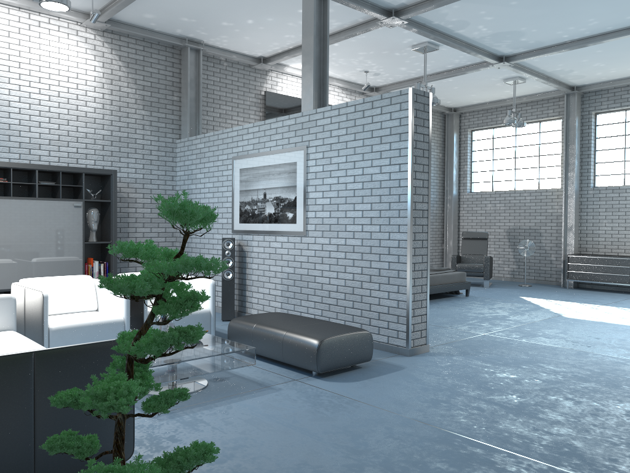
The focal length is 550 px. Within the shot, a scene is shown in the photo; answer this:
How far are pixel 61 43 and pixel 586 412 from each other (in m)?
7.32

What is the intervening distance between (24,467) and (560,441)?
9.12ft

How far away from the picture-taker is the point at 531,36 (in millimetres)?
7990

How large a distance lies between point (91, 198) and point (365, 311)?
4.15 metres

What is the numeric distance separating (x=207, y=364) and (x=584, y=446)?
2527 mm

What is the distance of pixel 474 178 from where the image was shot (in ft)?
42.7

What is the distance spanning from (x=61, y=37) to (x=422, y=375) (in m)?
6.30

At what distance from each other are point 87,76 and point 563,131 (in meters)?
9.06

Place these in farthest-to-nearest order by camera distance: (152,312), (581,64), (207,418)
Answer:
(581,64) > (207,418) > (152,312)

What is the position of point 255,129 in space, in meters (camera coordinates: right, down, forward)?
(-0.75, -1.35, 6.87)

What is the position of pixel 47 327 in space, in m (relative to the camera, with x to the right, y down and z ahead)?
(-2.20, 0.75, 4.49)

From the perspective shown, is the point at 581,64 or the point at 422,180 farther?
the point at 581,64

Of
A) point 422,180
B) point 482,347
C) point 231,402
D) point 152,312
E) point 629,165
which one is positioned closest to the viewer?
point 152,312

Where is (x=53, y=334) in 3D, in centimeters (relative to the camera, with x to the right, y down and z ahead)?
(-217, 81, 452)

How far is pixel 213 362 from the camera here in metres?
4.12

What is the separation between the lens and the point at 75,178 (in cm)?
708

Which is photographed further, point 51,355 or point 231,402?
point 231,402

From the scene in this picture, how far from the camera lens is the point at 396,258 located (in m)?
5.20

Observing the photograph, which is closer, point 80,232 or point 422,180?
point 422,180

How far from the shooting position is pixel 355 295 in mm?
5600

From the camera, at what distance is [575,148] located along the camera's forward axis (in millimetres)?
10779

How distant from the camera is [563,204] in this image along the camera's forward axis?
10964 millimetres

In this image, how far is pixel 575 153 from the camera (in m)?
10.8
